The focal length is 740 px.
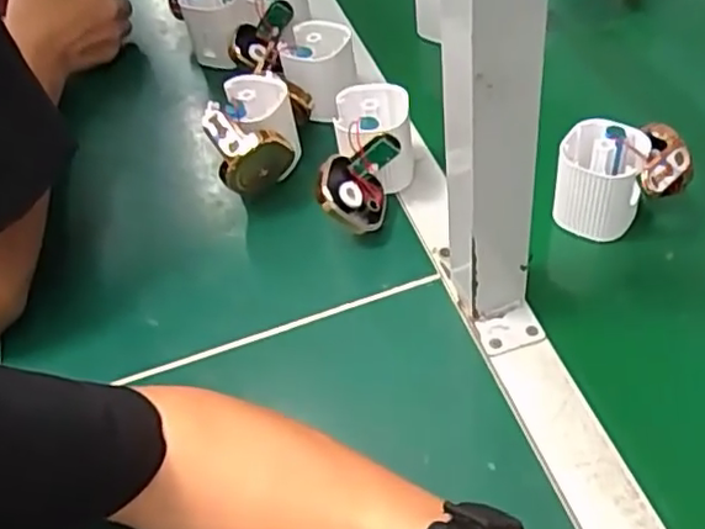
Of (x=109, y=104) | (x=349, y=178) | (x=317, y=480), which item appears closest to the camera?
(x=317, y=480)

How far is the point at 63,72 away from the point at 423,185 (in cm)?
36.8

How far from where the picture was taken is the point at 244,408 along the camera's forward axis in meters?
0.375

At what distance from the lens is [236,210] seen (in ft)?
1.961

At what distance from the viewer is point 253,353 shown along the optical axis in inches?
19.12

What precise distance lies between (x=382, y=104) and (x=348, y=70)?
7.6 cm

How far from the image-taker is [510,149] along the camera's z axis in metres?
0.421

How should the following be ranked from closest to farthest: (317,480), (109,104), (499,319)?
(317,480) → (499,319) → (109,104)

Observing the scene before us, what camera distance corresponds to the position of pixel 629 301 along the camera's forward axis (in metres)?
0.539

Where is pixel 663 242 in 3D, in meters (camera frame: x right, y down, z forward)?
(0.221, -0.016, 0.515)

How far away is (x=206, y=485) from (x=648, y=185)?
1.082 feet

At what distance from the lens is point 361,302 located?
50.2cm

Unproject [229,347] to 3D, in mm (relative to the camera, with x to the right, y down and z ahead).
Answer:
(-79, 54, 490)

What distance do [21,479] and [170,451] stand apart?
0.076 meters

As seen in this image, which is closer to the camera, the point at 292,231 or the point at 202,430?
the point at 202,430

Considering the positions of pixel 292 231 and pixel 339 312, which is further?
pixel 292 231

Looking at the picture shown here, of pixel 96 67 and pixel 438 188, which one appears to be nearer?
pixel 438 188

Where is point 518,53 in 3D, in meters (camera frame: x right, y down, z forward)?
(0.085, -0.108, 0.376)

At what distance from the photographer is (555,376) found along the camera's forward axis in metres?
0.455

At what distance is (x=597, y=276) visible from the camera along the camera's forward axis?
544 mm

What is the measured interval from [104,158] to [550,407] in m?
0.442

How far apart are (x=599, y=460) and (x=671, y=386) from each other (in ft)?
0.549

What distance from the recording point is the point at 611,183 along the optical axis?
1.617ft
